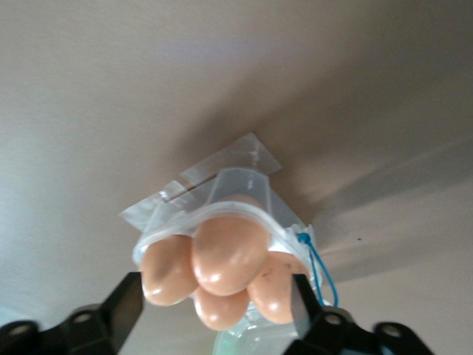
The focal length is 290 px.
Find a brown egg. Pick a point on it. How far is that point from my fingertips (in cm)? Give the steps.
Where the fingertips would meet: pixel (219, 282), depth ≈ 16.4 cm
Brown egg: pixel (270, 288), depth ≈ 17.0 cm
Forward = object depth - fingertip depth = 17.0 - 16.4 = 0.6 cm
Right of the fingertips ≈ 3.0 cm
Down from the fingertips ≈ 0.6 cm
Total distance = √(forward² + right² + down²) = √(0.6² + 3.0² + 0.6²) = 3.1 cm
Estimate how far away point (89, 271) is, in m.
0.300
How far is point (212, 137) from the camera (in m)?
0.162
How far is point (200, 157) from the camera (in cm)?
17.3
